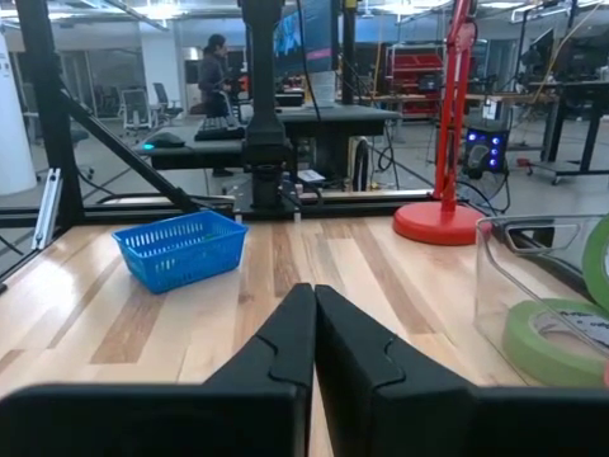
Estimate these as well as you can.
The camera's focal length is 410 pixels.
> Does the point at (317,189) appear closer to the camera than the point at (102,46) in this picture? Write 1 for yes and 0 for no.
1
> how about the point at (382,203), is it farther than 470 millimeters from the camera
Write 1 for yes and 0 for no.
1
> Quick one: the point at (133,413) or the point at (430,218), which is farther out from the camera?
The point at (430,218).
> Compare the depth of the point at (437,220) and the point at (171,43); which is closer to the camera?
The point at (437,220).
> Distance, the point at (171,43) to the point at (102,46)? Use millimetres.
Around 688 millimeters.
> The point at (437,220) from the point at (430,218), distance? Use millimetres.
Around 11 millimeters.
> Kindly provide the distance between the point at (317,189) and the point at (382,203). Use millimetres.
Around 128 millimeters.
